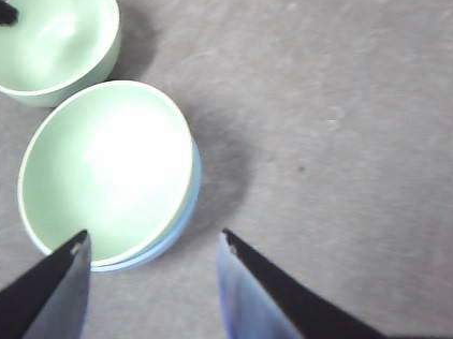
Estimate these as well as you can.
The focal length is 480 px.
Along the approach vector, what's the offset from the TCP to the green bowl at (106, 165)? 10.0 in.
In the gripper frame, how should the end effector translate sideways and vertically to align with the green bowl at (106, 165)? Left 1.6 in, down 3.4 in.
